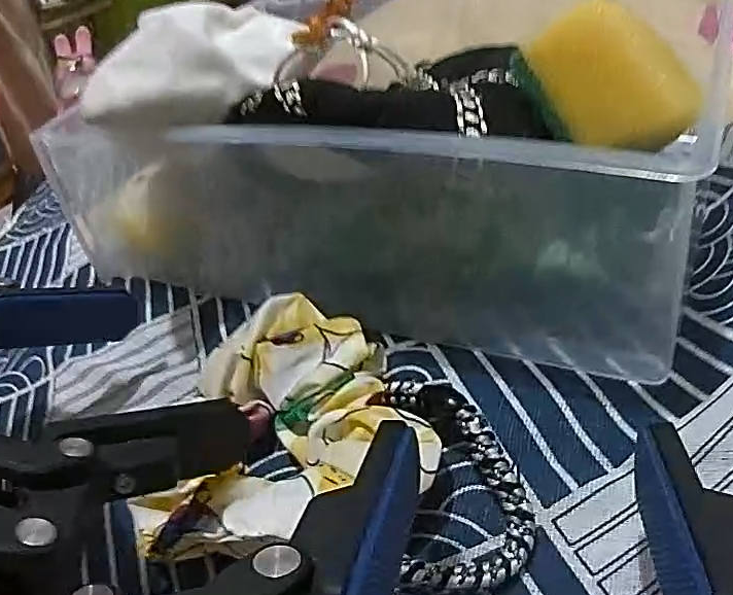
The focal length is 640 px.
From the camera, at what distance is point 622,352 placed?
153mm

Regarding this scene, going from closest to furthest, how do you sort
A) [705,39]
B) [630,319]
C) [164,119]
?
[630,319], [164,119], [705,39]

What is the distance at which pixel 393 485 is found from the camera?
102 mm

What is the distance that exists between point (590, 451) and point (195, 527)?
0.332 feet

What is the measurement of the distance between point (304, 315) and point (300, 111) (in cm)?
5.4

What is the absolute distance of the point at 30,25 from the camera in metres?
1.49

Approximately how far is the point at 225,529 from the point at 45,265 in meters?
0.24

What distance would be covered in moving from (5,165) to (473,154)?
1.20m

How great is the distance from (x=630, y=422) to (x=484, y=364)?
0.150 ft

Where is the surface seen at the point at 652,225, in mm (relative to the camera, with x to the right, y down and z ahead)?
(60, -15, 124)

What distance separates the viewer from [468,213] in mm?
147

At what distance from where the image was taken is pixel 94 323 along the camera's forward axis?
0.655 feet

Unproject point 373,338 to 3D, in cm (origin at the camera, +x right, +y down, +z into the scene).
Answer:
(0.2, 1.3, 20.1)

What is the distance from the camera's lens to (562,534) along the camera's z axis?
0.448 ft

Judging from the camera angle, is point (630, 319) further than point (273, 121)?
No

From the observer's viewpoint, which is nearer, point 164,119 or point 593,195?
point 593,195

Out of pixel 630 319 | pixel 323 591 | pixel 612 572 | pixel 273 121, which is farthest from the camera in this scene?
pixel 273 121

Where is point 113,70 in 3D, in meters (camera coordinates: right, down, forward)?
(-0.081, -0.067, 0.177)

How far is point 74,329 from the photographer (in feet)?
0.64

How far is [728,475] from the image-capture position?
0.12 m

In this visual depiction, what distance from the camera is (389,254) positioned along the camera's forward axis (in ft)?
0.57

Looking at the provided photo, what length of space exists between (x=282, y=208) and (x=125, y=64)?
69mm

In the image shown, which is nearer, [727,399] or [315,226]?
[727,399]
